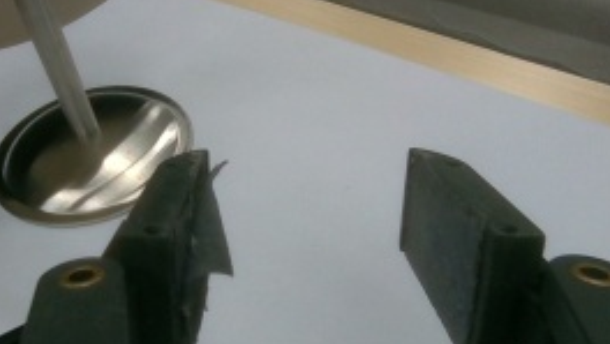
Query: Tell me the distance between the spot at pixel (597, 342) and the spot at pixel (488, 137). (Unit: meters) Round it. Digits only.
Result: 0.34
Query: Tell me the distance between the spot at pixel (514, 15) and the spot at pixel (329, 202). (Unit: meters) Round it. Digits only.
Result: 1.70
Query: Tell me the distance between the spot at pixel (102, 338) and the spot at pixel (118, 176). (Unit: meters) Round it. Digits only.
Result: 0.30
Query: How far does the spot at pixel (102, 338) lie from the point of view of this shot in meters? Round it. Digits only.
Result: 0.06
Query: How far away does the spot at pixel (597, 342) sit from the point where this was shot in meters? Round it. Digits only.
Result: 0.06
Query: Distance of the spot at pixel (329, 202) from the lens in meters? Round it. Digits only.
Result: 0.33
Query: What's the distance from my viewpoint to the spot at pixel (514, 15) in meters? Round it. Digits only.
Result: 1.78
